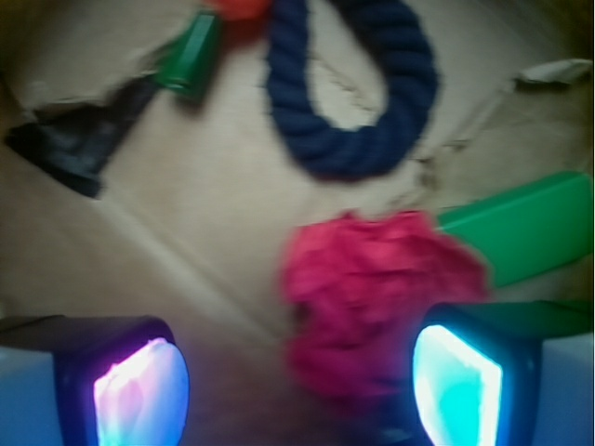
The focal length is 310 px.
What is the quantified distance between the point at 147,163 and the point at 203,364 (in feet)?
0.286

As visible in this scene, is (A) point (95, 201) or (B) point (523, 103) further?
(A) point (95, 201)

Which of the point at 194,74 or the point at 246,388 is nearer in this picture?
the point at 194,74

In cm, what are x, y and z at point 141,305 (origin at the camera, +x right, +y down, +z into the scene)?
(-5.5, 3.1, 11.9)

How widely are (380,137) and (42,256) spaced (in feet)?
0.433

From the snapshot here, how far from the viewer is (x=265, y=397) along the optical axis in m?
0.125

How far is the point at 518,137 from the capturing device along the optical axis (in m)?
0.109

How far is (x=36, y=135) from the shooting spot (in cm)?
11.9

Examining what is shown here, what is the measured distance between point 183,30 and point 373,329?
11.6cm

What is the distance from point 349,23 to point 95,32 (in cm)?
11.1

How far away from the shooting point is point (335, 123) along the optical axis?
11.9 centimetres

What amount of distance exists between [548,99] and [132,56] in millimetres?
158

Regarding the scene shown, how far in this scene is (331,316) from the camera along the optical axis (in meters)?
0.084

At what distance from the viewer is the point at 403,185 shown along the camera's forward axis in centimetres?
11.7

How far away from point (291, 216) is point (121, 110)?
0.081m

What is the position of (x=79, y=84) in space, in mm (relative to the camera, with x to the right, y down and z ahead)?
(-90, -63, 128)

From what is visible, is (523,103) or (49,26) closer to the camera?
(523,103)

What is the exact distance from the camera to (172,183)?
0.127 meters

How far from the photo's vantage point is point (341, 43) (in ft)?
0.387

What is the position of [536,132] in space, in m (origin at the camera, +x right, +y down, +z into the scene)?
(0.096, -0.036, 0.108)

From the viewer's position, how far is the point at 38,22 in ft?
0.428
